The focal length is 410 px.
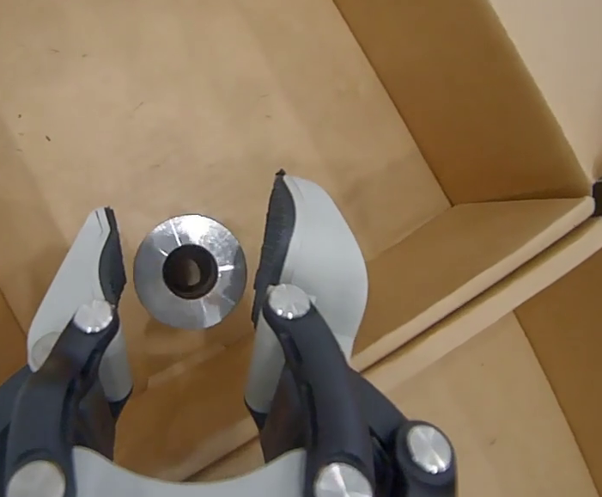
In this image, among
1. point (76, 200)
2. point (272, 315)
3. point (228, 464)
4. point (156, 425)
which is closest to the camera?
point (272, 315)

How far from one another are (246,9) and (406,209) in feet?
0.39

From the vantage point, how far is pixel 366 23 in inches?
7.35

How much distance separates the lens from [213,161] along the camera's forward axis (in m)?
0.18

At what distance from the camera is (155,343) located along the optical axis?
0.17 meters

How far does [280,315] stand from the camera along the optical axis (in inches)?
3.51

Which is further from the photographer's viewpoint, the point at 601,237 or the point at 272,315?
the point at 601,237

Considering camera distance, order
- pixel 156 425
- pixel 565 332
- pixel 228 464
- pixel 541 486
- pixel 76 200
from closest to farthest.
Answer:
pixel 228 464 → pixel 156 425 → pixel 76 200 → pixel 565 332 → pixel 541 486

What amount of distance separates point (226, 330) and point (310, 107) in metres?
0.11

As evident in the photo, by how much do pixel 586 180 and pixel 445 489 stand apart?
0.12m

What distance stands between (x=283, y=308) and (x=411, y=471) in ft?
0.12

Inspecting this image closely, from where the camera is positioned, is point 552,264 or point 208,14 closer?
point 552,264

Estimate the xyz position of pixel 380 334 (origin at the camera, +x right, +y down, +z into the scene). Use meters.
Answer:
(0.023, 0.026, 0.134)

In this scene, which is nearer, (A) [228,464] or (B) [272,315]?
(B) [272,315]

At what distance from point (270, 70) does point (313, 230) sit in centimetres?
11.2

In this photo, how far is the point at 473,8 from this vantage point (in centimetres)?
14.6

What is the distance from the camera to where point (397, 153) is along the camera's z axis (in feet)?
0.67

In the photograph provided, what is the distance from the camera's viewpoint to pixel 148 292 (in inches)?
4.85

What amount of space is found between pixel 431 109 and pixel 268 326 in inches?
5.44

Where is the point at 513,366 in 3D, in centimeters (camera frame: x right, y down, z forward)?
(10.2, 5.7, 22.6)

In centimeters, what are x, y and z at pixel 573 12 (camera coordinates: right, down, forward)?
(11.6, -10.0, 18.5)

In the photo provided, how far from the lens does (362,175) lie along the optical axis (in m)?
0.20

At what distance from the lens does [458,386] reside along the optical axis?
217 mm
